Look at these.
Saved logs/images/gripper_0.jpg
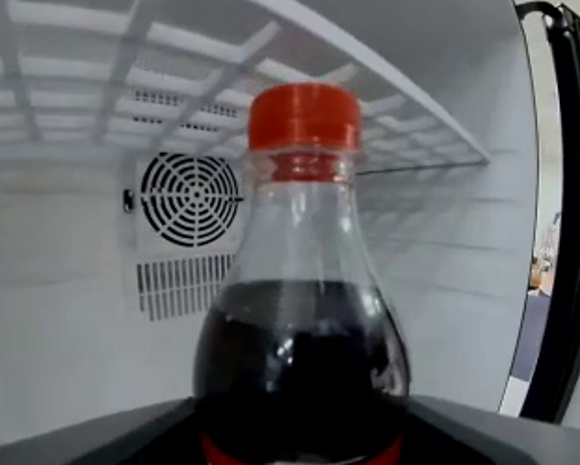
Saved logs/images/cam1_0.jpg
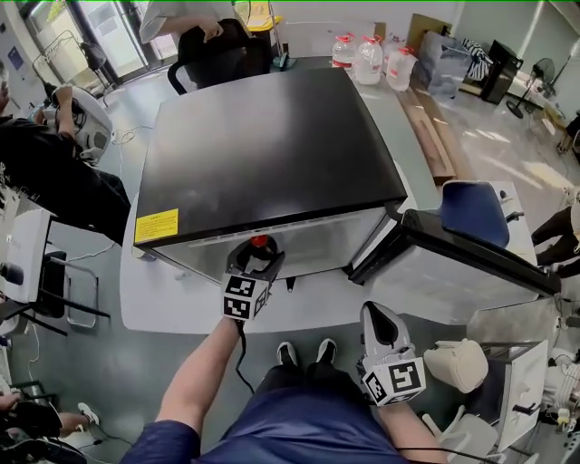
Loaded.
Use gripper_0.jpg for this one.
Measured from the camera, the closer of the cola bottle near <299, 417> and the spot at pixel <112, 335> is the cola bottle near <299, 417>.
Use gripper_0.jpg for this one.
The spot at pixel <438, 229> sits 0.238 m from the camera.
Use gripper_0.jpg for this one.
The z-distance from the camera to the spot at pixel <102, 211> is 0.175 m.
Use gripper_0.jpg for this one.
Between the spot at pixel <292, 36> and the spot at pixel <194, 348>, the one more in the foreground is the spot at pixel <292, 36>.
